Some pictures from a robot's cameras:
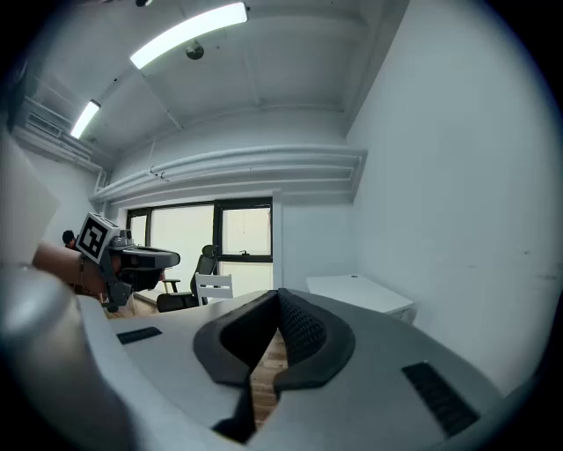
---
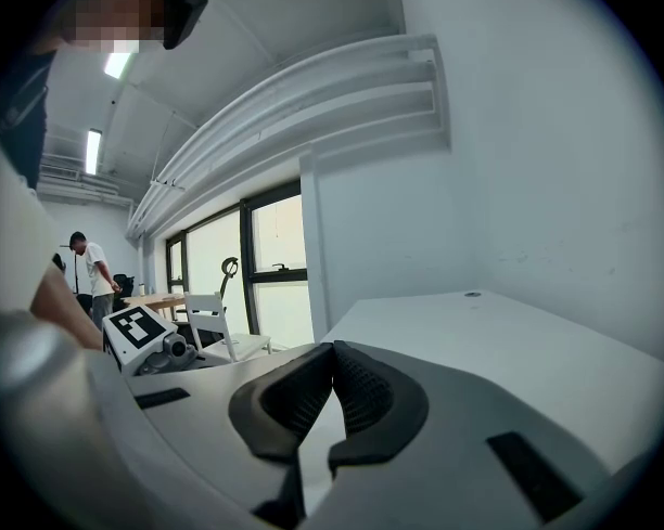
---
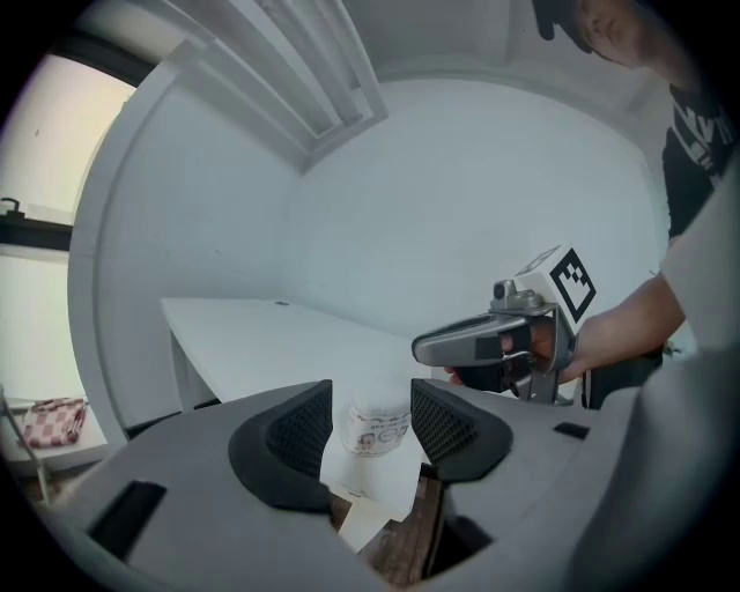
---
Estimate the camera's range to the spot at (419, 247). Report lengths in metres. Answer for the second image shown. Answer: 0.86
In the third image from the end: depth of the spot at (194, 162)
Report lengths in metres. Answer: 1.22
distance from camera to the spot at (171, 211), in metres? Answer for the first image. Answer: 2.04
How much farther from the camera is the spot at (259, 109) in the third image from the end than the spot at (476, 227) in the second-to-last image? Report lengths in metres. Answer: 1.03
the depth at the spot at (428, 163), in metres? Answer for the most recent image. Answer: 0.72
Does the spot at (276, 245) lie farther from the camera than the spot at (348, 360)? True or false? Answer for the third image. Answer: True.
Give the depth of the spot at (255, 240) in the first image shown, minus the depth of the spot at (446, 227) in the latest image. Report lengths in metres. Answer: 1.22
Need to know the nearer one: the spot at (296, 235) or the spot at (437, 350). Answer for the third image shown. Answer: spot at (437, 350)
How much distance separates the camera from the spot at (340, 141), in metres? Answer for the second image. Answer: 1.02
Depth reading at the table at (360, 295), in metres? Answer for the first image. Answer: 0.80
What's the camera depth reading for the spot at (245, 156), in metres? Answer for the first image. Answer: 1.22
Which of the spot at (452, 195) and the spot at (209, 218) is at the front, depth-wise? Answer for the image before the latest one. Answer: spot at (452, 195)
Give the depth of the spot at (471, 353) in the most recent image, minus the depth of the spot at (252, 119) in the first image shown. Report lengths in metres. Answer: -1.57
